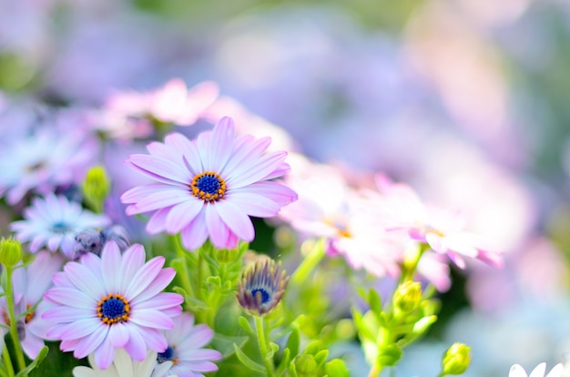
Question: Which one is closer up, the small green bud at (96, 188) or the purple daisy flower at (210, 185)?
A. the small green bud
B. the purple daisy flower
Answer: B. the purple daisy flower

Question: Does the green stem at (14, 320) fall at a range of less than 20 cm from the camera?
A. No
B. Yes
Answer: A. No

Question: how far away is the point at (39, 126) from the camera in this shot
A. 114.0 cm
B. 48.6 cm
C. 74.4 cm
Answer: B. 48.6 cm

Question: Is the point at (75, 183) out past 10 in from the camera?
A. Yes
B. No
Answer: A. Yes

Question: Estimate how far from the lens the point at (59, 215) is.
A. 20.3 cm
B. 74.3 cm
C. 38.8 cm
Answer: C. 38.8 cm

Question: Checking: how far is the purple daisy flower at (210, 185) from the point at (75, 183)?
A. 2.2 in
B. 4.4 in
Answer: B. 4.4 in

